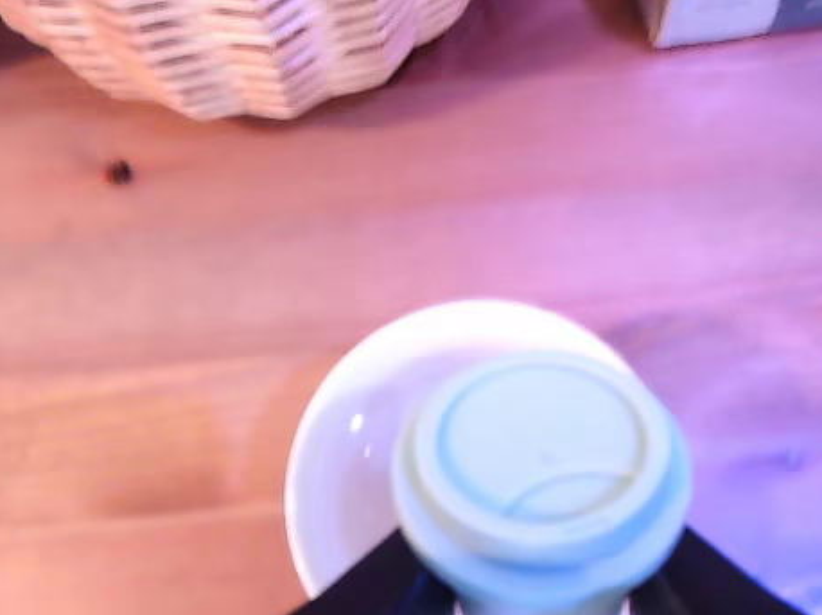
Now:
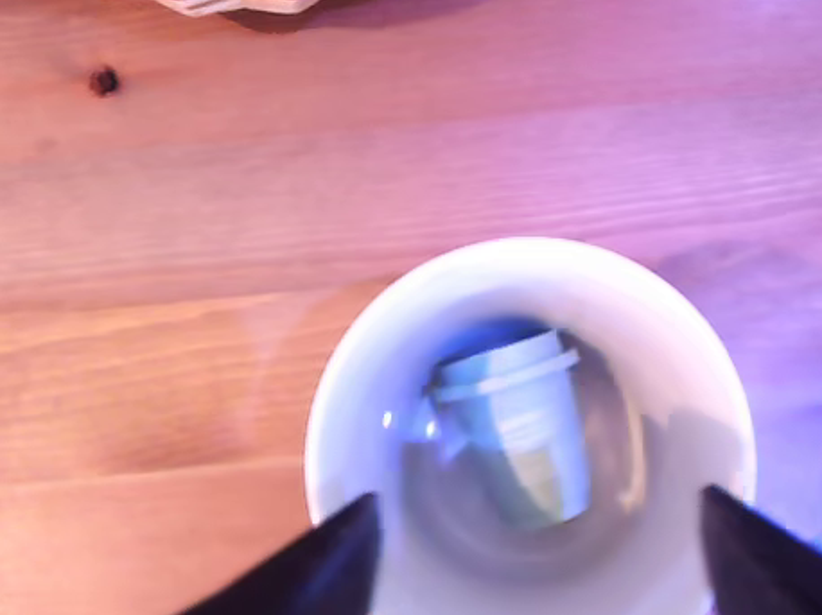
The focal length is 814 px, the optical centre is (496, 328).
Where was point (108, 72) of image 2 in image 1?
[123, 165]
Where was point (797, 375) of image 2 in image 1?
[732, 431]
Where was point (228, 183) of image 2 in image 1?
[226, 261]
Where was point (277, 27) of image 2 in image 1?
[274, 130]
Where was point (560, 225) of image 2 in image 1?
[520, 297]
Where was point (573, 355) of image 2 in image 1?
moved
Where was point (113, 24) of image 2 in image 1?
[131, 124]
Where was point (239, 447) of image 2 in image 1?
[226, 496]
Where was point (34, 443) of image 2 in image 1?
[38, 493]
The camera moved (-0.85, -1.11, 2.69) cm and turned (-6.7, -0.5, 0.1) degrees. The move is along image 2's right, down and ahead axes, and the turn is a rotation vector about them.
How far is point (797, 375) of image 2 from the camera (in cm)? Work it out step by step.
Same point in image 1: (732, 431)
Lens distortion: small
With the camera's turn undone = (732, 431) rotated by (6.7, 0.5, -0.1) degrees = (738, 335)
Disparity in x = 738 - 797 = -59 px
Pixels from centre = 738 - 496 = 242 px
Depth = (focal length · move right - pixels from centre · move ahead) / disparity = (814 · (-0.85) - 242 · 2.69) / (-59) = (-691.9 - 650.98) / (-59) = -1342.88 / (-59) = 22.8 cm
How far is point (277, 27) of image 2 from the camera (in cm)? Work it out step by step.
Same point in image 1: (274, 130)
Lens distortion: small
With the camera's turn undone = (274, 130) rotated by (6.7, 0.5, -0.1) degrees = (273, 27)
Disparity in x = 273 - 277 = -4 px, too small to triangulate
Depth by eye ≈ 24.7 cm
